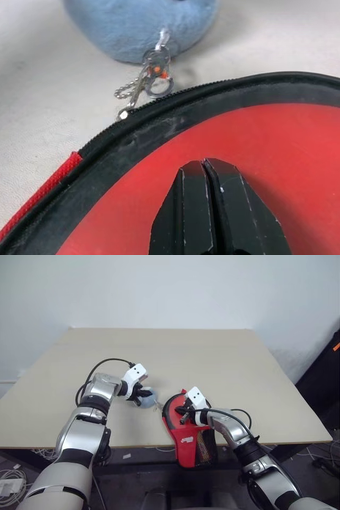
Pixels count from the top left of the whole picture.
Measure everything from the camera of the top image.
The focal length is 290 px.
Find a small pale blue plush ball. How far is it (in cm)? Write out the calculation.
Position in the image: (136, 9)
Opposite edges: (69, 14), (214, 14)
Size in the image = 214 - 69 = 145 px
Physical size ~ 7.8 cm
Distance from the camera = focal length * physical size / size in the image = 290 * 7.8 / 145 = 15.6 cm
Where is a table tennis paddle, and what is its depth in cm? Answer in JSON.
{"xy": [289, 178], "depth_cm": 10.4}
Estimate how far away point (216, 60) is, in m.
0.168
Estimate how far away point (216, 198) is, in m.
0.076
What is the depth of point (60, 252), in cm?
9.3
